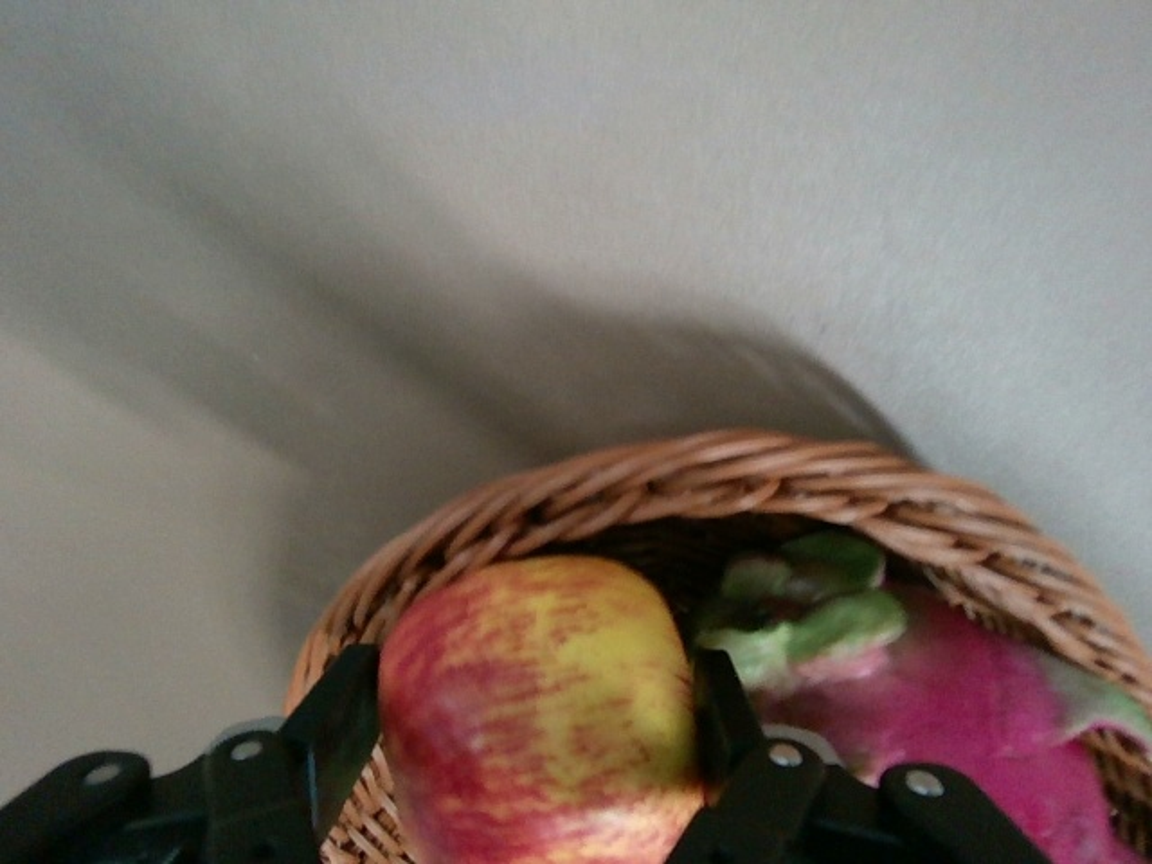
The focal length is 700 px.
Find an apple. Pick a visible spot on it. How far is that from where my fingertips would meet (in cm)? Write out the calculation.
Where the fingertips would meet: pixel (537, 703), depth ≈ 16.4 cm
Apple: pixel (537, 724), depth ≈ 12.6 cm
Forward = object depth − fingertip depth = 12.6 − 16.4 = -3.8 cm
Right of the fingertips ≈ 0.2 cm
Down from the fingertips ≈ -1.1 cm
Distance = √(forward² + right² + down²) = √((-3.8)² + 0.2² + (-1.1)²) = 4.0 cm
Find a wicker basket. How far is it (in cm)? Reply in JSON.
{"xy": [666, 508], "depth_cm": 15.2}
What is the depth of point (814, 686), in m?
0.153
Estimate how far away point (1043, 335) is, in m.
0.205
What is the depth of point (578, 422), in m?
0.220
